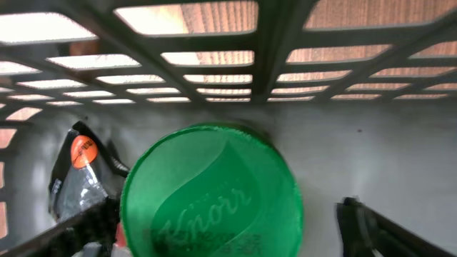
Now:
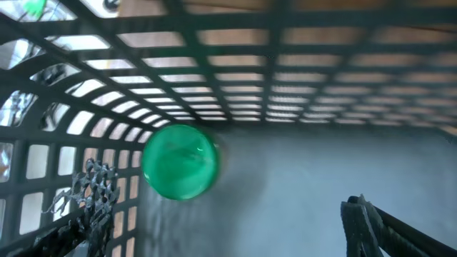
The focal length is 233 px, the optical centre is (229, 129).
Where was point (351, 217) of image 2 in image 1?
on the gripper
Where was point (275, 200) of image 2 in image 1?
hidden
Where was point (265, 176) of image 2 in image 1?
hidden
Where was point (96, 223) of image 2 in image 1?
on the gripper
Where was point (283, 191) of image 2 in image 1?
hidden
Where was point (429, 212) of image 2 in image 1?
out of view
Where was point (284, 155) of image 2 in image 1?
hidden
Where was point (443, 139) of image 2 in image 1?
out of view
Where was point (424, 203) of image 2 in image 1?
out of view
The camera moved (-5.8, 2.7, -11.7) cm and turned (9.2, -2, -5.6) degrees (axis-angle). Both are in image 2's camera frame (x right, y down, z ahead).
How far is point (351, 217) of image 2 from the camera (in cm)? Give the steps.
In image 1: it moves with the camera, so can't triangulate
Depth by eye ~ 8.9 cm
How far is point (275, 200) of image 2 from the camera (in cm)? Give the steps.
In image 1: hidden, so can't triangulate
Depth by eye ~ 27.2 cm
